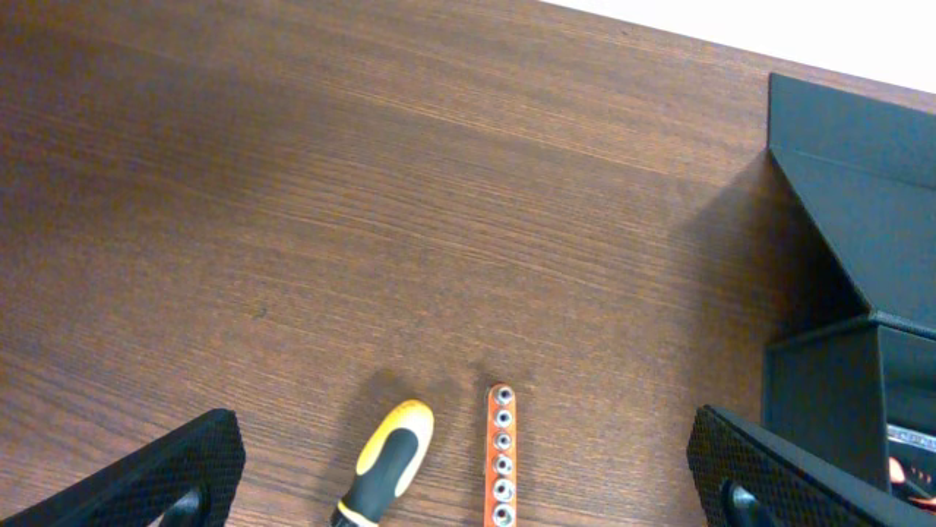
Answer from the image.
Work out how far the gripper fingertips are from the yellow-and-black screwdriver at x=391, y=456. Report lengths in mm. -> I estimate 170 mm.
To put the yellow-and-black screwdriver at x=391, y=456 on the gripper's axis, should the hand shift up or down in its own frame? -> Shift down.
